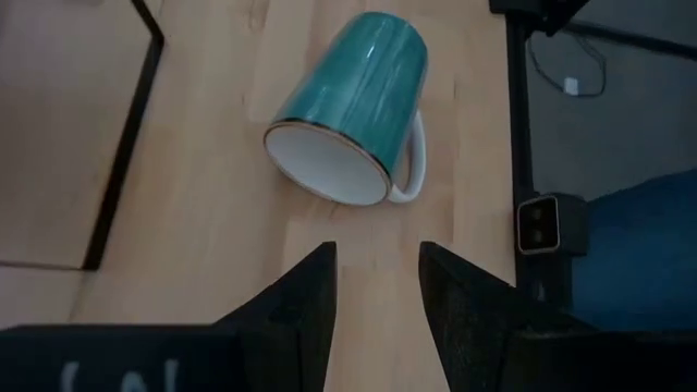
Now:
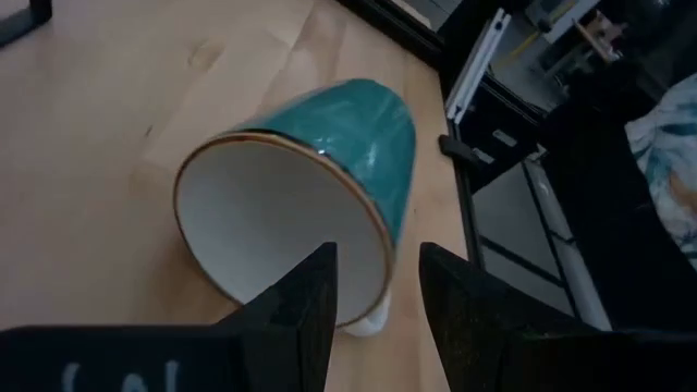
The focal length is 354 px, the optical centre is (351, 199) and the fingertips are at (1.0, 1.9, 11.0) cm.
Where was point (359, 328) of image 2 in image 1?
[398, 199]
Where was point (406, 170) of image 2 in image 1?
[406, 109]
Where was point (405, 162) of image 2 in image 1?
[406, 103]
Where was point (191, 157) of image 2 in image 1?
[267, 133]
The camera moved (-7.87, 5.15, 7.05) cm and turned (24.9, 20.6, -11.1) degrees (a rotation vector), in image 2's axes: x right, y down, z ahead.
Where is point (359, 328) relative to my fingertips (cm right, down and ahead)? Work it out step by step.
In image 1: (398, 199)
Lens distortion: small
Without the rotation = (398, 199) rotated by (-24.9, -20.6, 11.1) degrees = (248, 363)
Disparity in x = 248 - 359 = -111 px
Pixels from centre = 248 - 351 = -103 px
Depth = (focal length * move right - pixels from centre * move ahead) / disparity = (354 * (-7.87) - (-103) * 7.05) / (-111) = (-2785.98 - (-726.15)) / (-111) = -2059.83 / (-111) = 18.6 cm
Right of the camera = (x - centre x) * depth / focal length = (359 - 351) * 18.6 / 354 = 0.4 cm
Down from the camera = (y - centre y) * depth / focal length = (328 - 199) * 18.6 / 354 = 6.8 cm
Offset = (right, down, depth) - fingertips = (0.4, 6.8, 18.6) - (1.0, 1.9, 11.0) = (-0.6, 4.9, 7.6) cm
Between the fingers? no
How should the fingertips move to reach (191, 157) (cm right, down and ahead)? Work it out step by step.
In image 1: (267, 133)
Lens distortion: small
Without the rotation = (267, 133) rotated by (-24.9, -20.6, 11.1) degrees = (113, 260)
Disparity in y = 260 - 157 = 103 px
Pixels from centre = 260 - 199 = 61 px
Depth = (focal length * move down - pixels from centre * move ahead) / disparity = (354 * 5.15 - 61 * 7.05) / 103 = (1823.1 - 430.05) / 103 = 1393.05 / 103 = 13.5 cm
Right of the camera = (x - centre x) * depth / focal length = (191 - 351) * 13.5 / 354 = -6.1 cm
Down from the camera = (y - centre y) * depth / focal length = (157 - 199) * 13.5 / 354 = -1.6 cm
Offset = (right, down, depth) - fingertips = (-6.1, -1.6, 13.5) - (1.0, 1.9, 11.0) = (-7.1, -3.5, 2.5) cm
Between the fingers? no
